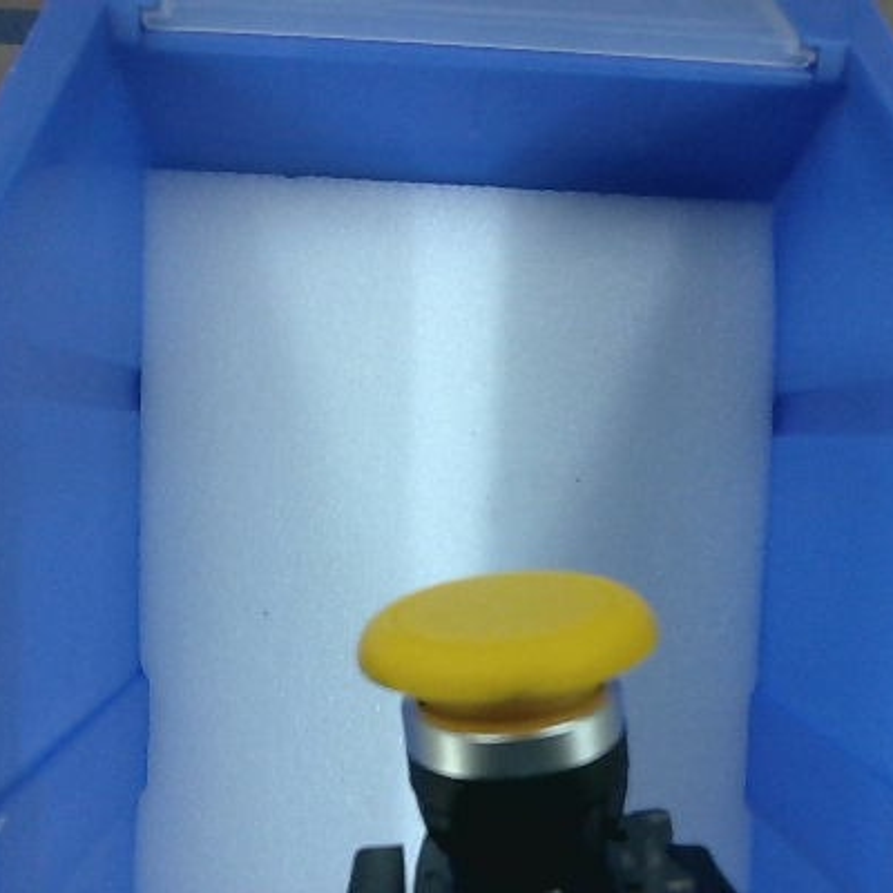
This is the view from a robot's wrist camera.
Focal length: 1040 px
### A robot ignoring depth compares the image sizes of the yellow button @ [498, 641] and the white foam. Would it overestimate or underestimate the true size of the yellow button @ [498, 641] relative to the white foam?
overestimate

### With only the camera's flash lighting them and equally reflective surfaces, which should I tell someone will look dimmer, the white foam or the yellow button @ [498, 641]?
the white foam

